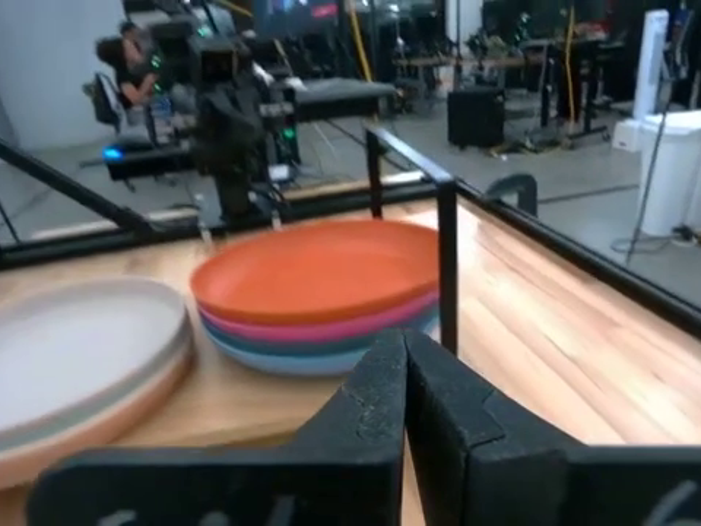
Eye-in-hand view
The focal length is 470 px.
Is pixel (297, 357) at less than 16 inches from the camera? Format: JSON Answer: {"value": true}
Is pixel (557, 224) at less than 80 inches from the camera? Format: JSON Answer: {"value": false}
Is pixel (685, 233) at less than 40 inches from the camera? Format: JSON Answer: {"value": false}
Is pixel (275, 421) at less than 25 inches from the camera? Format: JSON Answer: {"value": true}
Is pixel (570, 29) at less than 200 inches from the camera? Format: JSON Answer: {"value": true}
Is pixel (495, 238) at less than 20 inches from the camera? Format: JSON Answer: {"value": false}
